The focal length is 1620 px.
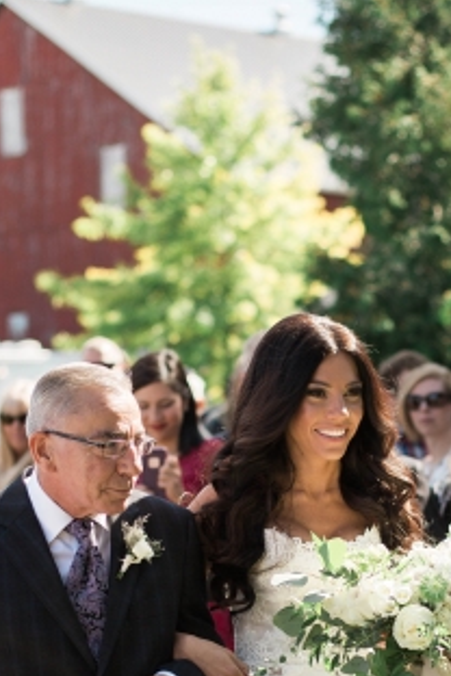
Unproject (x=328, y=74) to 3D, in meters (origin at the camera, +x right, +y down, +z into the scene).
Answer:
(1.77, -4.49, 28.36)

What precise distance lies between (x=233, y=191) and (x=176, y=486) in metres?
27.6

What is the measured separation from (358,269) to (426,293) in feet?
4.59

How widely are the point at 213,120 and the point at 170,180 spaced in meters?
1.64

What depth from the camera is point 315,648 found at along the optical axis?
13.3 feet

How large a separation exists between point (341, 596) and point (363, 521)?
2.27 feet

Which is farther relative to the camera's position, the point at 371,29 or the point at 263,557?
the point at 371,29

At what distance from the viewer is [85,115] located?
145 feet

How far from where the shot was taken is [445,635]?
13.0ft

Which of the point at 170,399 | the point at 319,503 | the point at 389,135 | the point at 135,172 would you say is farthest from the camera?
the point at 135,172

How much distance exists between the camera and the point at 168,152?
3539cm

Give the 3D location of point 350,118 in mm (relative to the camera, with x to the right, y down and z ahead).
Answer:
(2106, -3686, 27777)

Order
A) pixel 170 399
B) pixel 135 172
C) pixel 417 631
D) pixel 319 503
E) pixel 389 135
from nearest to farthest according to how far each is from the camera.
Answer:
1. pixel 417 631
2. pixel 319 503
3. pixel 170 399
4. pixel 389 135
5. pixel 135 172

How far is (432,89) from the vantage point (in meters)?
27.4

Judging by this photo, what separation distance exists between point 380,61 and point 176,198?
8005 mm

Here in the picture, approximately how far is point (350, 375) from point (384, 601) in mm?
821

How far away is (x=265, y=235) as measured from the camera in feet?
114

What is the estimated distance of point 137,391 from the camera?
7.83m

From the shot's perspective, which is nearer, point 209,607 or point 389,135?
point 209,607

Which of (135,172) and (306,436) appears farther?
(135,172)

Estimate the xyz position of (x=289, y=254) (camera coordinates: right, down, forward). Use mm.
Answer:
(1379, -1783, 35226)

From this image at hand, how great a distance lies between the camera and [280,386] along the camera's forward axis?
14.9 feet

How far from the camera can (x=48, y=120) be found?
45.2 m
